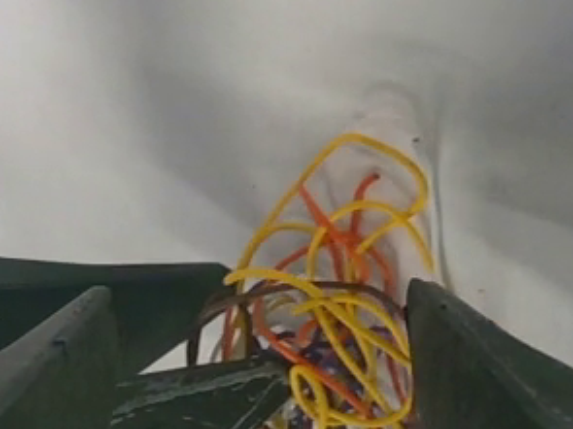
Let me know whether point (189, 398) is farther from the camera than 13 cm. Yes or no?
yes
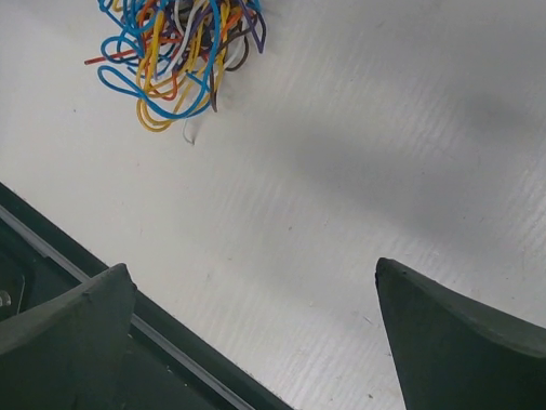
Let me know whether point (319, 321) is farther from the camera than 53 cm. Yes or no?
no
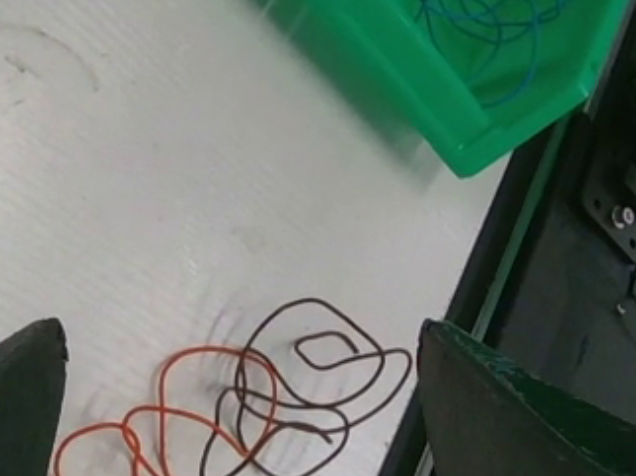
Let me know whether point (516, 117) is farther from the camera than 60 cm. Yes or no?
no
